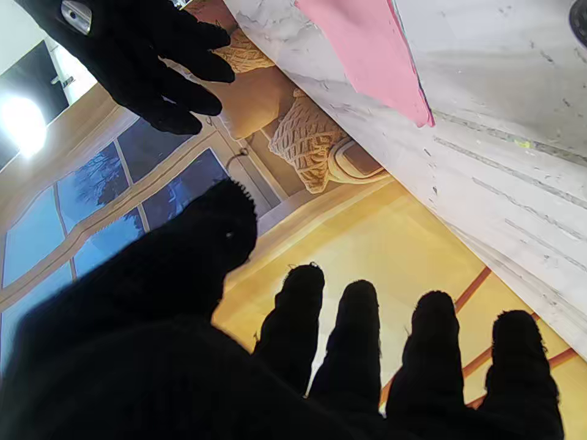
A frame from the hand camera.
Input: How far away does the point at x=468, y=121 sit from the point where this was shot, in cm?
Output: The point at x=468, y=121 sits about 25.8 centimeters away.
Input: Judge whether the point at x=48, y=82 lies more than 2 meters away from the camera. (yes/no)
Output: yes
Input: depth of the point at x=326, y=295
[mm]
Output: About 553 millimeters.
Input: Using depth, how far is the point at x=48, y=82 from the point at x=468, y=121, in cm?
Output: approx 513.9 centimeters
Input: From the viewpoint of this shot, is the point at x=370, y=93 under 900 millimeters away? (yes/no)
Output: yes
